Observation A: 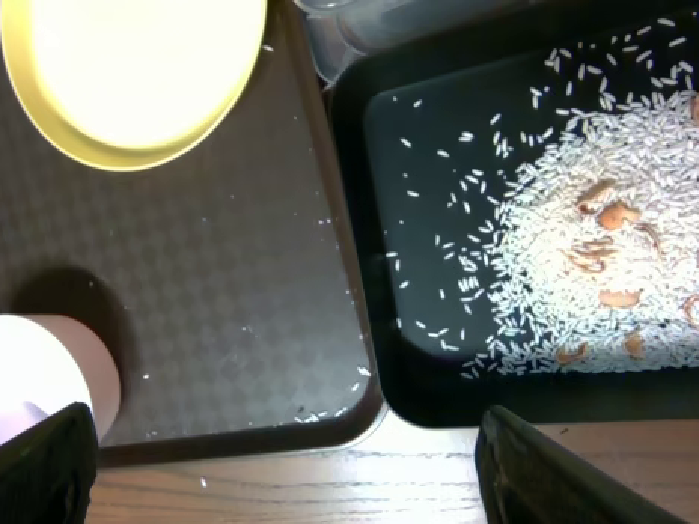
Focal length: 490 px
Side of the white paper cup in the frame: left.
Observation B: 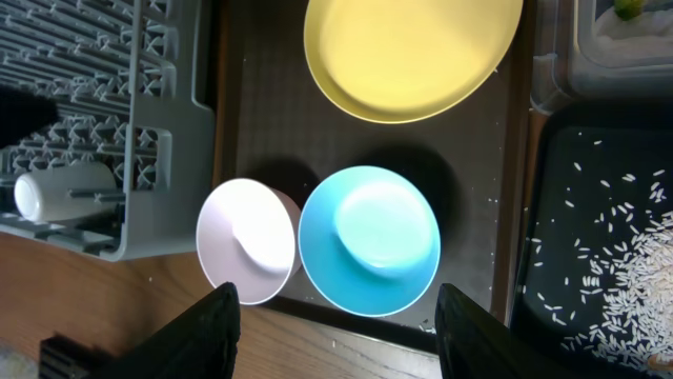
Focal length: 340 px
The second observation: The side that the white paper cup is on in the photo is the left.
